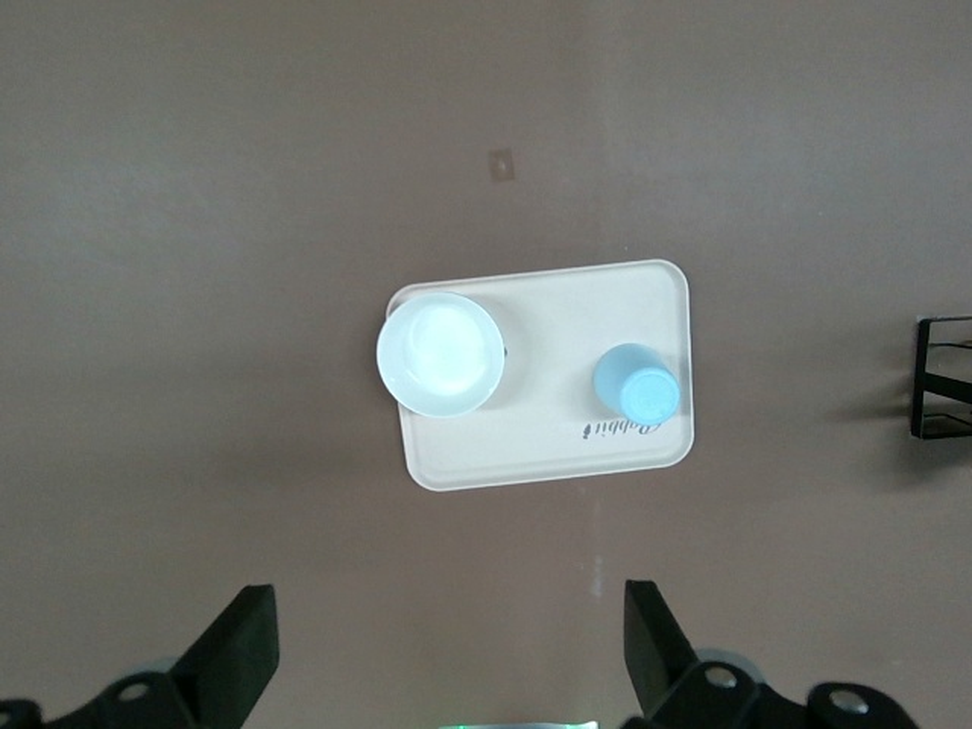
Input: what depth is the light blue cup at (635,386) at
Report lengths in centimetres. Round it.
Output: about 53cm
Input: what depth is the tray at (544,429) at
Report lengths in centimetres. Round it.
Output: about 63cm
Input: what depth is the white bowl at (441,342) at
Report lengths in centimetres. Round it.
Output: about 59cm
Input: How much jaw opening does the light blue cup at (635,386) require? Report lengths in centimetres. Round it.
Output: about 6cm
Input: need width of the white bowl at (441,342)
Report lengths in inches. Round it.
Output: about 5in
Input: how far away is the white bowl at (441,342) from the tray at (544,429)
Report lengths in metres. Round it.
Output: about 0.14m
